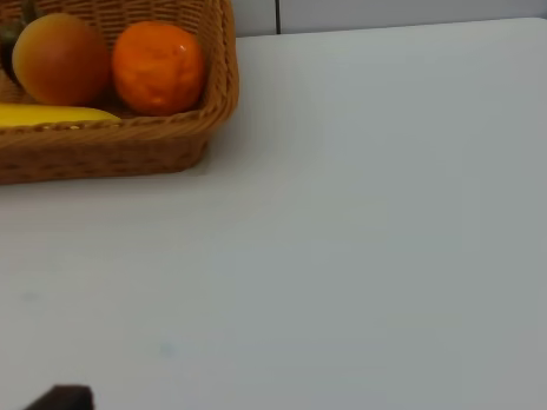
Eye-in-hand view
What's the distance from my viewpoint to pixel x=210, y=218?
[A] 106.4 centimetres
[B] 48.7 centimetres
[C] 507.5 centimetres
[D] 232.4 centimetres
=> [B] 48.7 centimetres
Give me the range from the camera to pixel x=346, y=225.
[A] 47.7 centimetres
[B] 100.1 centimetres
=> [A] 47.7 centimetres
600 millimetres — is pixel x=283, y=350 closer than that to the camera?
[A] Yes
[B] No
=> [A] Yes
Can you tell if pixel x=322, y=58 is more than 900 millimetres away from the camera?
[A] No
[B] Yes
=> [A] No
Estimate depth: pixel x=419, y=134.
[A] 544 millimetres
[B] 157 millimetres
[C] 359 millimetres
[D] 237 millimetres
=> [A] 544 millimetres
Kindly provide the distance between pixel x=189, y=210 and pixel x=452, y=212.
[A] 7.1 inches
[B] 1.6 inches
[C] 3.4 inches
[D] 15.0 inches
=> [A] 7.1 inches
